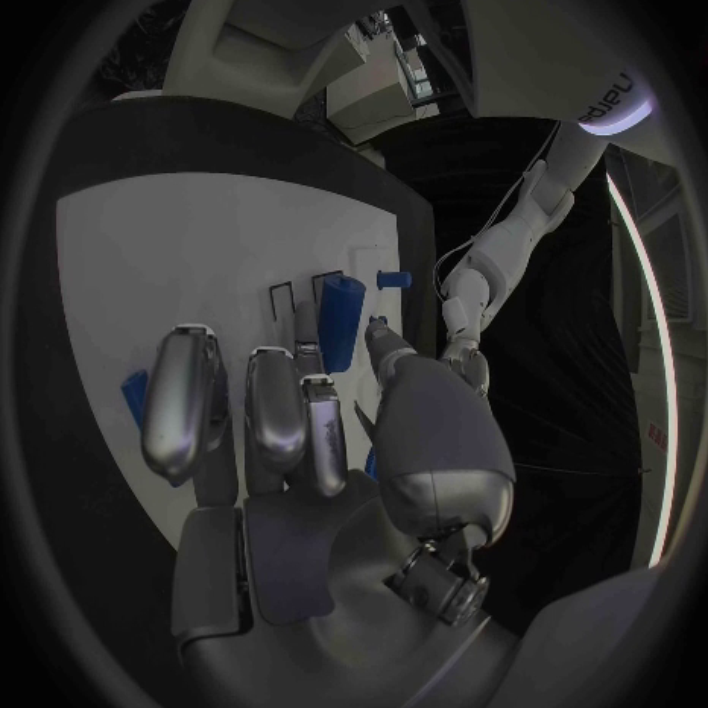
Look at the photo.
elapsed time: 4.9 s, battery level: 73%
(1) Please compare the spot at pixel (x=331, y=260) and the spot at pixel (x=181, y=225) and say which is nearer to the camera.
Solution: The spot at pixel (x=181, y=225).
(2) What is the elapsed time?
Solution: 4.9 s
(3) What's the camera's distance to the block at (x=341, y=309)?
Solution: 154 millimetres from the camera.
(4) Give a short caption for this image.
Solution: Robot hand over blue cylinders
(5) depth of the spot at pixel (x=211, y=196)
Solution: 92 millimetres or so.
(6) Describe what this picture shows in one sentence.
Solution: A fisheye view past a grey robot hand shows blue cylindrical objects on a white tabletop, with a white robot arm and dark coverings in the background.
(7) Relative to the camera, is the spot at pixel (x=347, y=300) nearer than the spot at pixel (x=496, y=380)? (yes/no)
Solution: Yes
